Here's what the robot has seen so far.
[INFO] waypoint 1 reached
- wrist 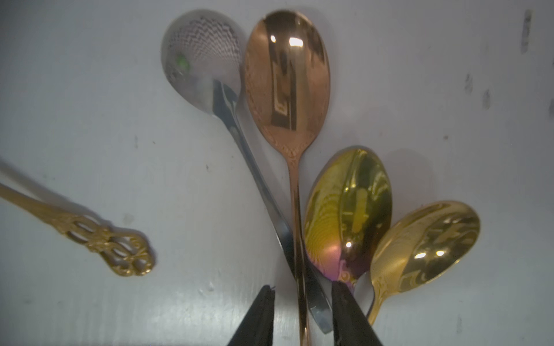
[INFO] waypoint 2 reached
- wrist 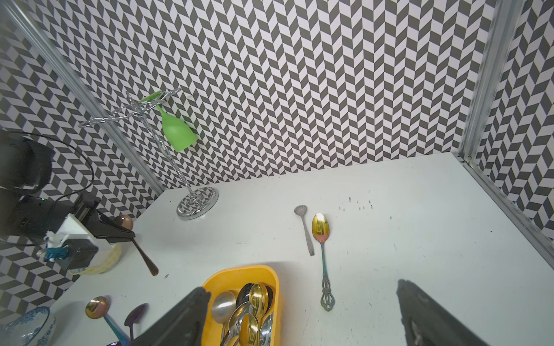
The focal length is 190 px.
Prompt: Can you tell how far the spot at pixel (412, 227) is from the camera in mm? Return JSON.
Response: {"estimate_mm": 434}

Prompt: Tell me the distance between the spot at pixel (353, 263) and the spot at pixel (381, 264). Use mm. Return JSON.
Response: {"estimate_mm": 53}

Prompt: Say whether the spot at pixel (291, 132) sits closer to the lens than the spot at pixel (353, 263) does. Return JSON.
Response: {"estimate": false}

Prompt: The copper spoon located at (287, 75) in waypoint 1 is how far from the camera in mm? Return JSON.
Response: {"estimate_mm": 92}

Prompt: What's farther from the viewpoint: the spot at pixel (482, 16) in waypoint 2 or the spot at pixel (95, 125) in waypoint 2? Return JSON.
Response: {"estimate": "spot at pixel (95, 125) in waypoint 2"}

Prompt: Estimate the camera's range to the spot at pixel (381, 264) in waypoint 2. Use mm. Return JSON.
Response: {"estimate_mm": 388}

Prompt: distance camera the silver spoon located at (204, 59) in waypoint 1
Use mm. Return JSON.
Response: {"estimate_mm": 95}

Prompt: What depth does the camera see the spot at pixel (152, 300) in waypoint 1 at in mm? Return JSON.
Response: {"estimate_mm": 104}

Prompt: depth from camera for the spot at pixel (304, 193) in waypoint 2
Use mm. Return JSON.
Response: {"estimate_mm": 601}

